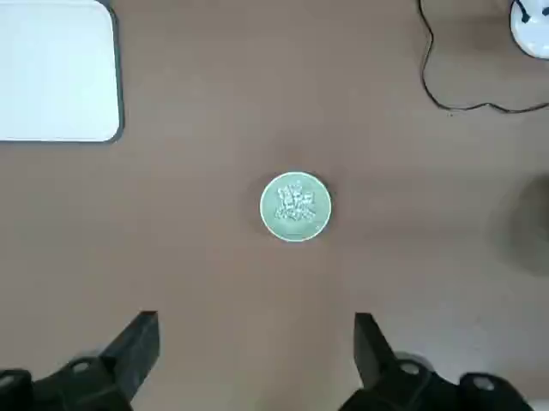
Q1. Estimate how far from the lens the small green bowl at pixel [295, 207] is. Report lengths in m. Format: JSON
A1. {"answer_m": 0.594}

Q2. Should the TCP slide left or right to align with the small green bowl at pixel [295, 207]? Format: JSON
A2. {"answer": "right"}

